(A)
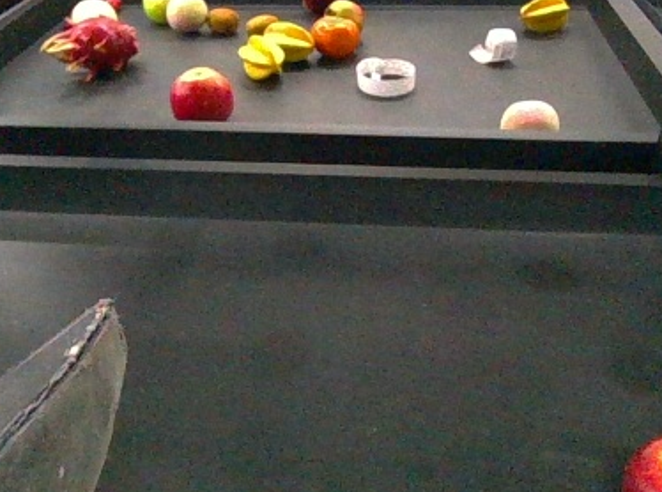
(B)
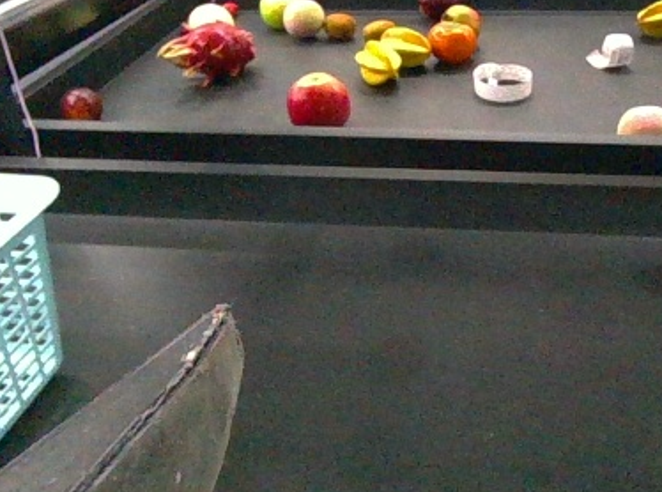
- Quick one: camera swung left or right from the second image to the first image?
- right
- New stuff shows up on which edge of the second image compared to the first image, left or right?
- left
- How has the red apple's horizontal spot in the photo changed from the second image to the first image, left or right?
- left
